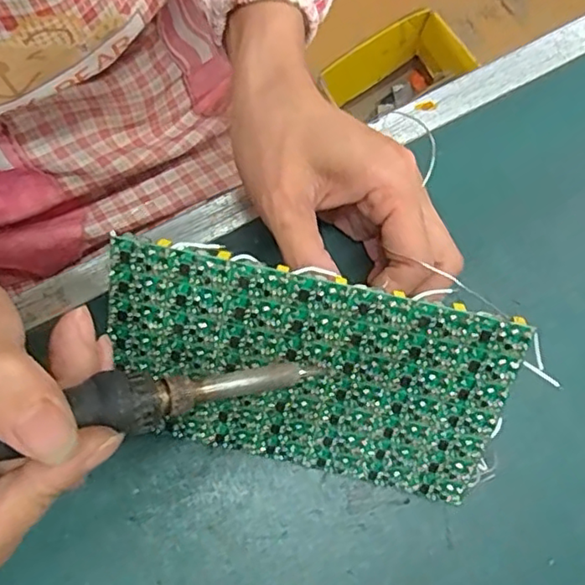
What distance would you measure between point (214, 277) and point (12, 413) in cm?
9.6

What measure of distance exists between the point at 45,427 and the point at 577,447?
24.7cm

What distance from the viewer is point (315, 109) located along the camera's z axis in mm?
256

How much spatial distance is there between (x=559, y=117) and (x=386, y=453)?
0.202m

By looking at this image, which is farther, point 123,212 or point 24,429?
point 123,212

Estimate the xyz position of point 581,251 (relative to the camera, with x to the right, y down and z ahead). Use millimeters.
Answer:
(148, -21, 312)

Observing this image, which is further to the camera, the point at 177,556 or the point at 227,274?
the point at 177,556

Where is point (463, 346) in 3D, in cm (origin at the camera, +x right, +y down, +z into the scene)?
(6.8, 2.1, 24.1)

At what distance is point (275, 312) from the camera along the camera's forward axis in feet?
0.802

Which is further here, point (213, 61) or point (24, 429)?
point (213, 61)

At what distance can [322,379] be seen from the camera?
25.6 centimetres

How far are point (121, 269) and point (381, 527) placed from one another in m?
0.169

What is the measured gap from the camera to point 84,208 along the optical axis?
425 millimetres

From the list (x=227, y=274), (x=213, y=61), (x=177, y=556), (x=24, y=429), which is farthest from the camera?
(x=213, y=61)

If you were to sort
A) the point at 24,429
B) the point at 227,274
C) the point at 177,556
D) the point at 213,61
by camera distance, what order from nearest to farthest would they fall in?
1. the point at 24,429
2. the point at 227,274
3. the point at 177,556
4. the point at 213,61

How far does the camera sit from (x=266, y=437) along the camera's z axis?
0.912 ft

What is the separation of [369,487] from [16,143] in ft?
0.907

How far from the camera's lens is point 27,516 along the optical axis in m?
0.171

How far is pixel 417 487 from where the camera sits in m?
0.278

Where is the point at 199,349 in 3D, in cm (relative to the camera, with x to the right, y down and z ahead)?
(-4.0, 2.4, 25.7)

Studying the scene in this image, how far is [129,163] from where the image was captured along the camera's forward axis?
393 mm

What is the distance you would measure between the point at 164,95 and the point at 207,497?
25.3 cm

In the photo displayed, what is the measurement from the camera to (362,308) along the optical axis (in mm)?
239
